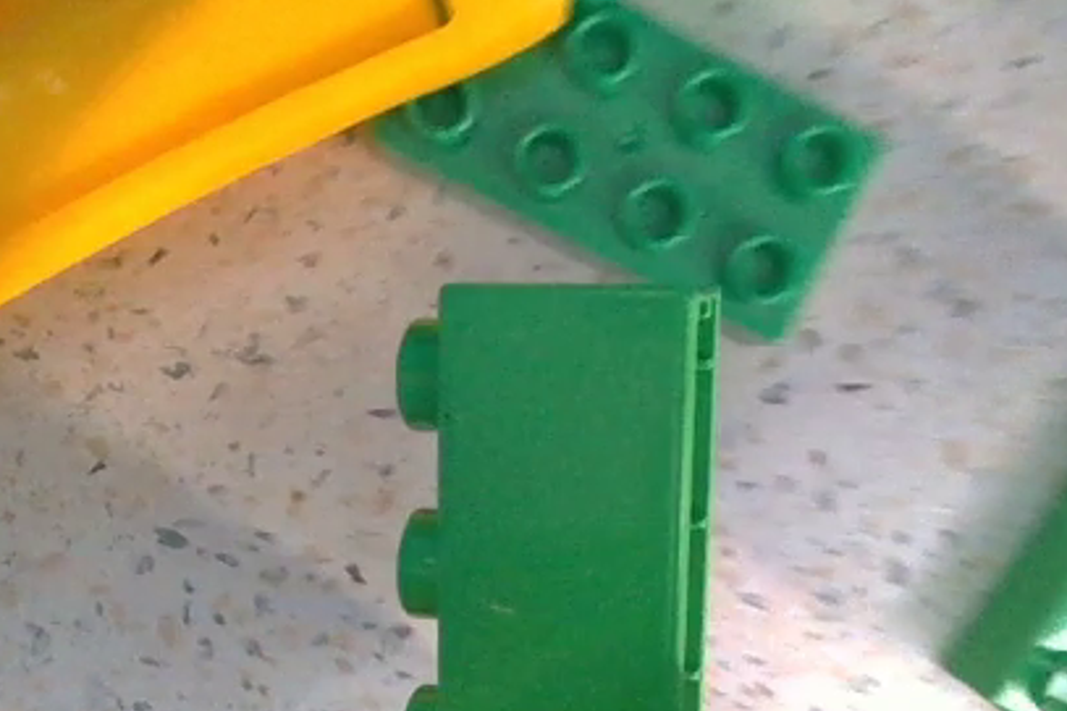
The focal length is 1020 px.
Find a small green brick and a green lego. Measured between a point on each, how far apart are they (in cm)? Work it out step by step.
Small green brick: pixel (559, 562), depth ≈ 8.3 cm
Green lego: pixel (617, 135), depth ≈ 13.8 cm
Difference in the image plane ≈ 5.1 cm
Depth difference = 13.8 - 8.3 = 5.5 cm
Distance = √(difference in the image plane² + depth difference²) = √(5.1² + 5.5²) = 7.5 cm
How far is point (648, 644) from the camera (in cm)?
8.2
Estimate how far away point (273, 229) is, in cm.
15.8
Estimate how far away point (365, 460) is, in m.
0.160
